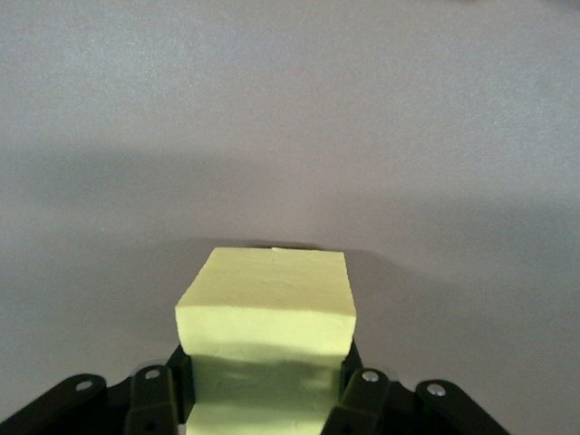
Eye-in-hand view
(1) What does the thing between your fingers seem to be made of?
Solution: It looks like it's made of soft foam or sponge.
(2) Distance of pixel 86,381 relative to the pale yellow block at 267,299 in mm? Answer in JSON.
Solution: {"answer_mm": 61}
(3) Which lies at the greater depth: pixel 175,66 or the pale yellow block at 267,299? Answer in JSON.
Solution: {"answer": "pixel 175,66"}
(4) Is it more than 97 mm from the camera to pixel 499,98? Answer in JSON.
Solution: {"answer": true}
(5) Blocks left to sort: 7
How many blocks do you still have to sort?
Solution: 7 blocks
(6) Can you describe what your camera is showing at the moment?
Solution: I see a pale yellow block held between two black gripper fingers at the bottom of the view. Behind it is a plain, greyish surface with soft shadows across it, and nothing else stands out.
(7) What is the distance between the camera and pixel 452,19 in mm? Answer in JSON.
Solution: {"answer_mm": 168}
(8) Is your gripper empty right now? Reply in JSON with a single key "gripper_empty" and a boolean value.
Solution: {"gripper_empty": false}
